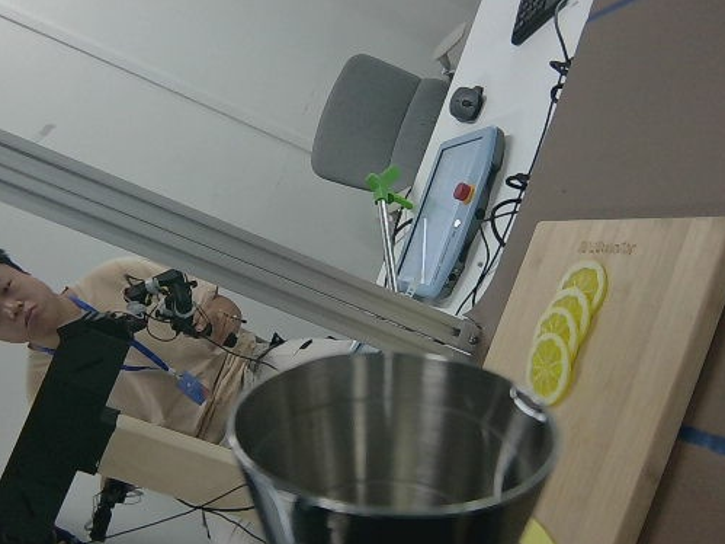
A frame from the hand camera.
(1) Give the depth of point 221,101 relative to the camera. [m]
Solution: Estimated at 2.56 metres.
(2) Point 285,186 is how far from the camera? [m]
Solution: 2.66 metres from the camera.
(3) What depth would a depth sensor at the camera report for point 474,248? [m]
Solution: Looks like 1.07 metres.
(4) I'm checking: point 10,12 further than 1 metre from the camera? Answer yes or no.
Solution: Yes
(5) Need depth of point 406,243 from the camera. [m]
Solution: 1.27 metres, roughly.
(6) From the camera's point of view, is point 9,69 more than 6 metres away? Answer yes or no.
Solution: No
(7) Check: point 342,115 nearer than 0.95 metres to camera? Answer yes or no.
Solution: No
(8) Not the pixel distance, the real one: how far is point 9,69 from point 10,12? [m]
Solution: Best guess: 0.20 metres.
